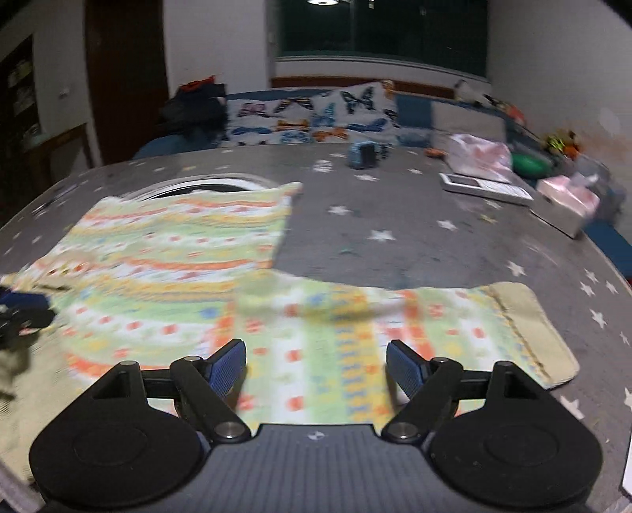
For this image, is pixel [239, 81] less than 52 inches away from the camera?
no
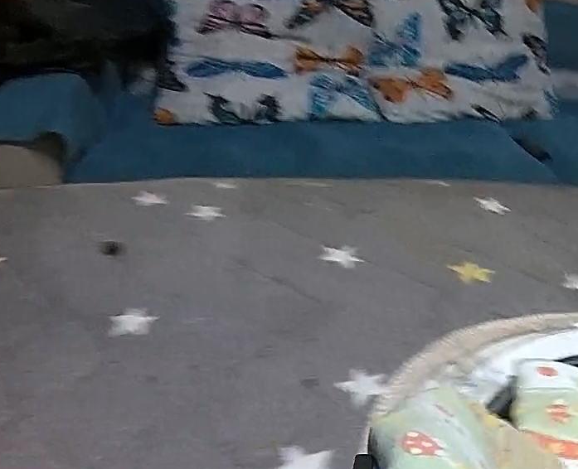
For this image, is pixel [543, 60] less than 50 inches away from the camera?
no
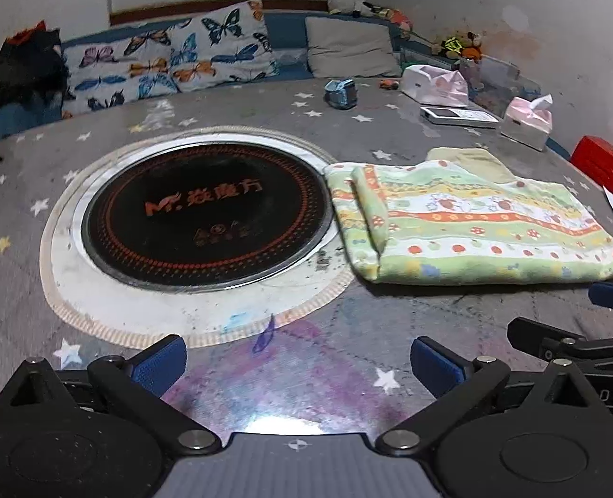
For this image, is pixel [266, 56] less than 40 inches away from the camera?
no
